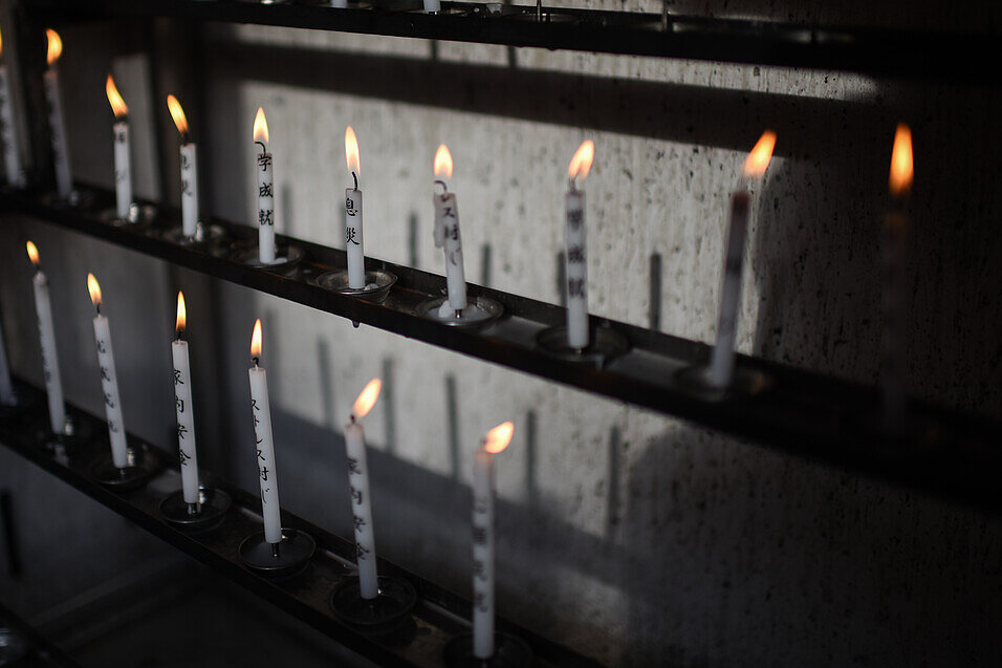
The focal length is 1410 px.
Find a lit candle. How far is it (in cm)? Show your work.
Position in the image: (896, 274)
Edges: (891, 422), (900, 124)
Size in pixels = sqrt((900 - 891)^2 + (422 - 124)^2) = 298 px
Actual size: about 13.8 cm
Distance = focal length * actual size / size in pixels = 1410 * 13.8 / 298 = 65.3 cm
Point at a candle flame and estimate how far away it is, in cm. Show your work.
Position in the image: (901, 162)
Edges: (900, 195), (905, 124)
Size in pixels = sqrt((905 - 900)^2 + (195 - 124)^2) = 71 px
Actual size: about 3.4 cm
Distance = focal length * actual size / size in pixels = 1410 * 3.4 / 71 = 67.5 cm
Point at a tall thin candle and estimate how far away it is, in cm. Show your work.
Position in the image: (46, 344)
Edges: (30, 240), (60, 434)
Size in pixels = sqrt((60 - 30)^2 + (434 - 240)^2) = 196 px
Actual size: about 14.4 cm
Distance = focal length * actual size / size in pixels = 1410 * 14.4 / 196 = 103.6 cm
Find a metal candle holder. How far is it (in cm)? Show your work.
Position in the image: (375, 607)
Edges: (330, 605), (416, 602)
Size in pixels = sqrt((416 - 330)^2 + (605 - 602)^2) = 86 px
Actual size: about 5.3 cm
Distance = focal length * actual size / size in pixels = 1410 * 5.3 / 86 = 86.9 cm
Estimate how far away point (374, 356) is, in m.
1.19
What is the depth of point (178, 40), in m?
1.24
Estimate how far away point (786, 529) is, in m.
0.95
